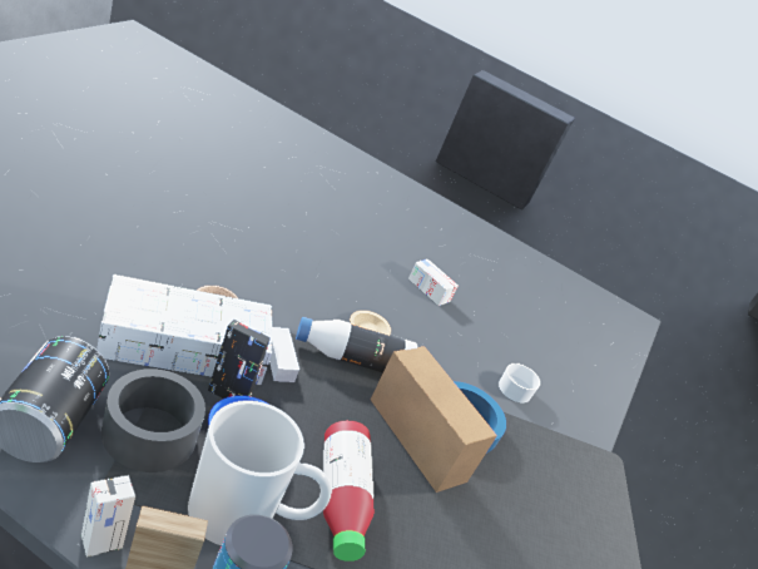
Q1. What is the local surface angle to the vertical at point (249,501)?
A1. approx. 1°

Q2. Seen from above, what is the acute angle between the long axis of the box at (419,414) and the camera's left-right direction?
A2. approx. 57°

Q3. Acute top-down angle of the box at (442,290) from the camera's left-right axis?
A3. approx. 46°

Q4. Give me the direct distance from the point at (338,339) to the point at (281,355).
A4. approx. 0.077 m

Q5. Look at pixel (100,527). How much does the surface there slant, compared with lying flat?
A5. approx. 90°

